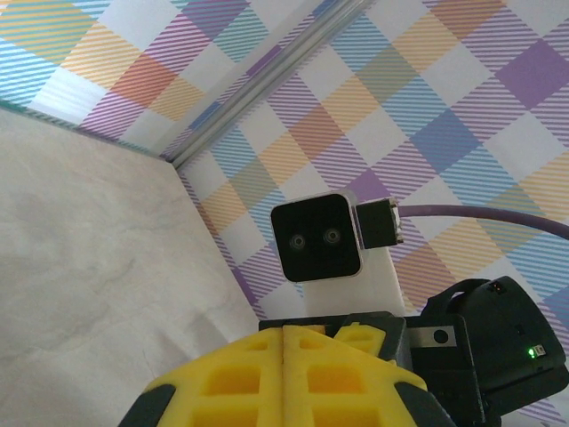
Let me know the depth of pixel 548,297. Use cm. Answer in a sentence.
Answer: Along the camera's viewing axis, pixel 548,297 is 56.5 cm out.
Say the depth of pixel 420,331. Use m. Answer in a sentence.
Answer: The distance from the camera to pixel 420,331 is 0.159 m.
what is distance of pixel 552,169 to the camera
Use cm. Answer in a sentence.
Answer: Pixel 552,169 is at a depth of 57.0 cm.
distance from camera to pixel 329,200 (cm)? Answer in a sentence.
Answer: The camera is separated from pixel 329,200 by 16.8 cm.
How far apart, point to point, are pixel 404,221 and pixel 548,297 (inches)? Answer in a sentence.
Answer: The Euclidean distance from pixel 404,221 to pixel 548,297 measures 10.0 in.
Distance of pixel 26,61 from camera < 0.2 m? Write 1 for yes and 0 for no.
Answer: 0
